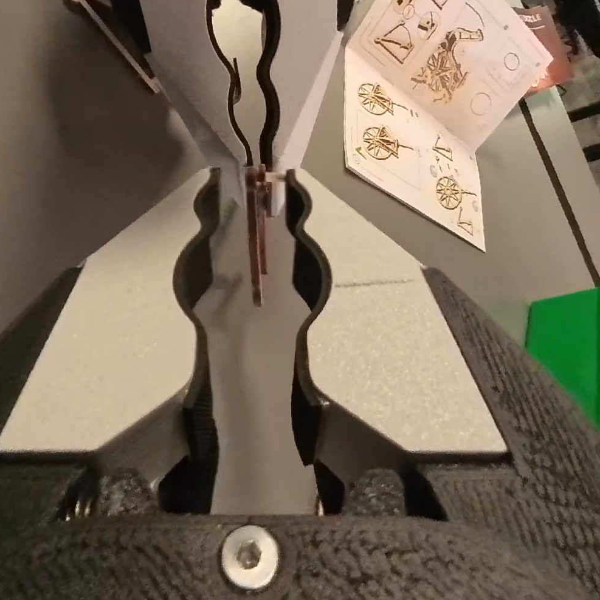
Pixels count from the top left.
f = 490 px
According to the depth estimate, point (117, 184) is 16.6 cm from the camera.
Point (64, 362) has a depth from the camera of 7.6 cm.
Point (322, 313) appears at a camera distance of 8.7 cm.
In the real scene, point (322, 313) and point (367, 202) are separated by 20.4 cm, point to point.
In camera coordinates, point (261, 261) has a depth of 16.7 cm.
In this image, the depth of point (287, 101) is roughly 14.6 cm.
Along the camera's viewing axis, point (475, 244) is 36.6 cm out.
